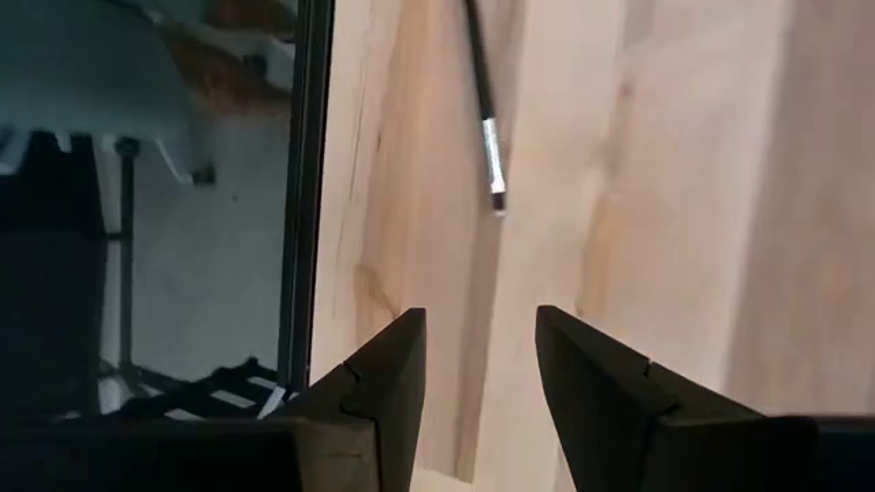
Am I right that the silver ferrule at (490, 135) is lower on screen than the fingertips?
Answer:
no
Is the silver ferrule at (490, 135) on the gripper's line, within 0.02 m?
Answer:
no
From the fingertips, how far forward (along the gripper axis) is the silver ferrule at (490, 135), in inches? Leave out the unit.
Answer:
3.7
